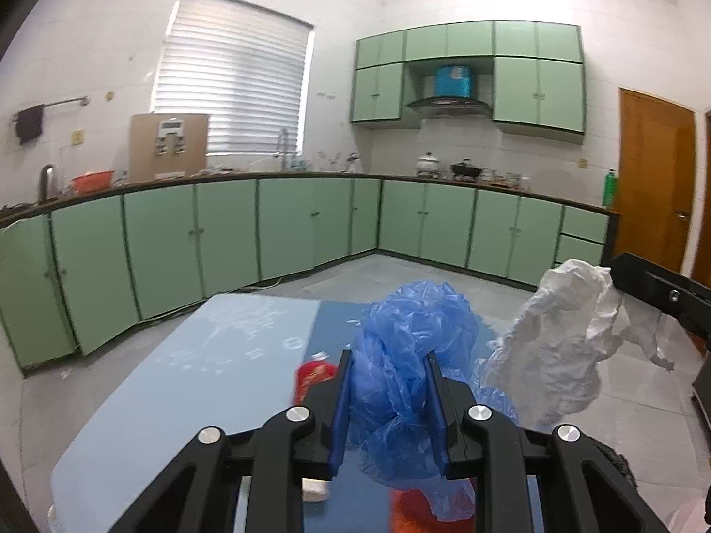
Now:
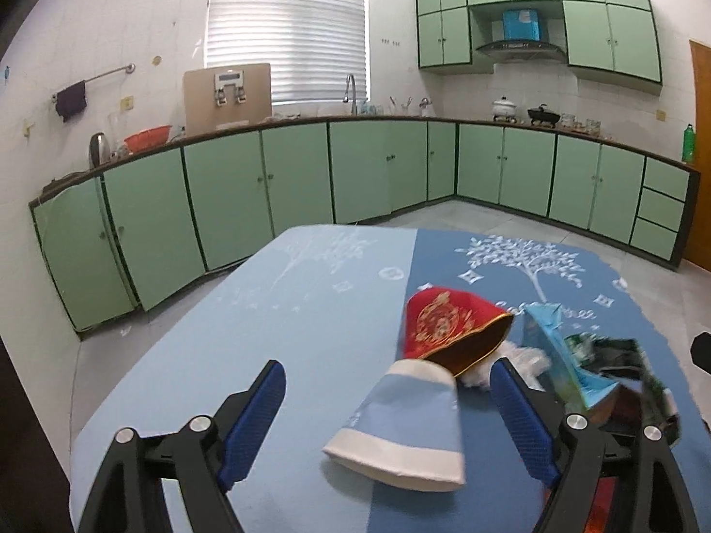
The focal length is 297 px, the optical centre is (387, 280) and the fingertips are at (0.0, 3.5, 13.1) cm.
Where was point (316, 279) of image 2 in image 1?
[235, 345]
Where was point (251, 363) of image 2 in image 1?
[186, 422]
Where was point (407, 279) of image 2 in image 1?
[305, 348]
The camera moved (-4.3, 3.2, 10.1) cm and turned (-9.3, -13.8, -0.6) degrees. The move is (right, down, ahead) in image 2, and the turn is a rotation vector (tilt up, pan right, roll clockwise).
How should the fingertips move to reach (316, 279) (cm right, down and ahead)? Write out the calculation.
Same point in image 1: (235, 345)
Lens distortion: too large to triangulate
Depth by eye ≈ 38.0 cm
Right of the camera ≈ -9.3 cm
Down from the camera ≈ -0.1 cm
Offset = (right, down, depth) − fingertips = (-9.3, -0.1, 38.0) − (0.0, 3.5, 13.1) = (-9.3, -3.6, 24.9) cm
Between the fingers? no
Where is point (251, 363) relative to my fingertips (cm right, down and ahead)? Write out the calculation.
Same point in image 1: (186, 422)
Lens distortion: too large to triangulate
Depth by eye ≈ 24.7 cm
Right of the camera ≈ -12.7 cm
Down from the camera ≈ 7.7 cm
Offset = (right, down, depth) − fingertips = (-12.7, 7.7, 24.7) − (0.0, 3.5, 13.1) = (-12.7, 4.2, 11.6) cm
Between the fingers? no
